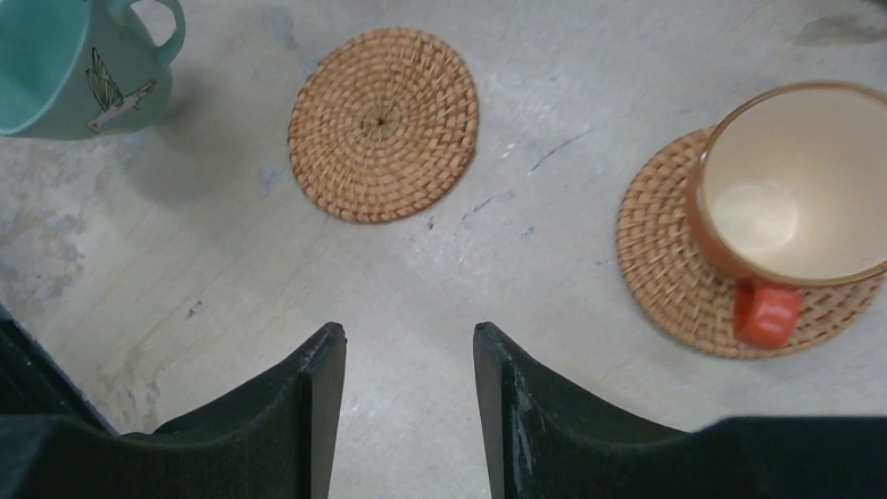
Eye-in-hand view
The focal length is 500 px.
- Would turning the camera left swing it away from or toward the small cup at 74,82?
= toward
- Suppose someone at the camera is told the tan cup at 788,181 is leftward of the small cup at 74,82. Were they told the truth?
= no
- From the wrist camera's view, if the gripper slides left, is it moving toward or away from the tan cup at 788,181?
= away from
